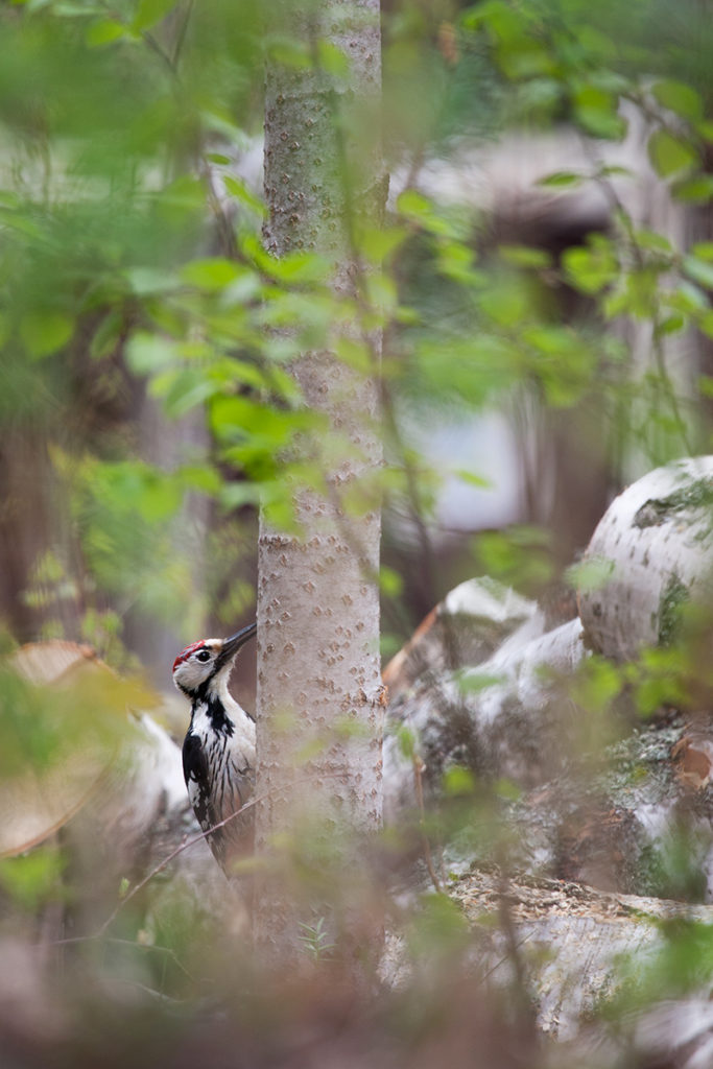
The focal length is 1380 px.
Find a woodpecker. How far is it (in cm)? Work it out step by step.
Pixel: (218, 743)
Opposite edges: (208, 638), (227, 872)
Span in pixels = √((227 − 208)² + (872 − 638)²) = 235 px
Real span ≈ 23.0 cm
Distance from the camera = focal length × real span / span in pixels = 1380 × 23.0 / 235 = 135.1 cm
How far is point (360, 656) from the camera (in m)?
0.97
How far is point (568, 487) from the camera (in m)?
0.73
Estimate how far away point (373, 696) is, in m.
0.97
